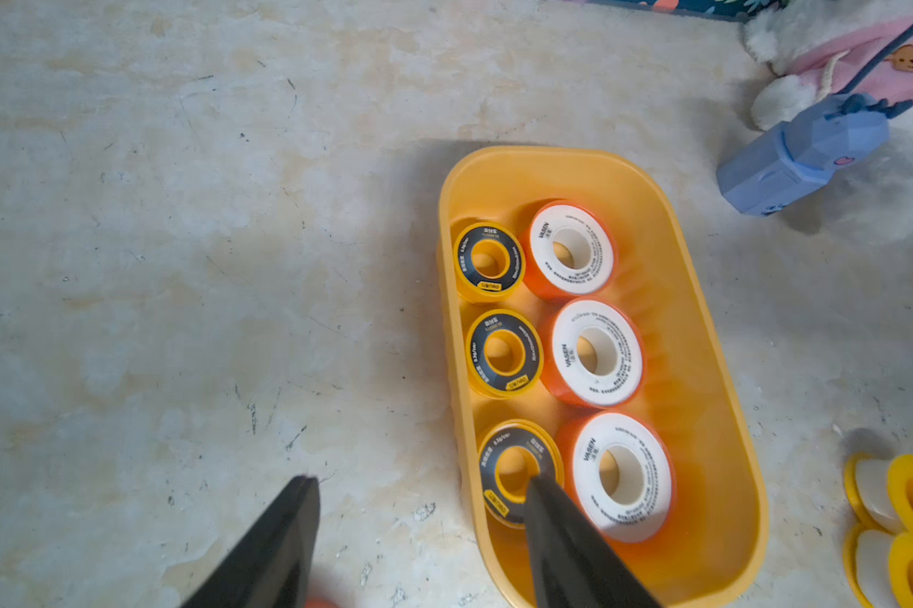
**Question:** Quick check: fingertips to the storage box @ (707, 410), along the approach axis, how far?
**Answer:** 9.7 centimeters

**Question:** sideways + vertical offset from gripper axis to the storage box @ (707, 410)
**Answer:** Right: 16.3 centimeters, down: 7.1 centimeters

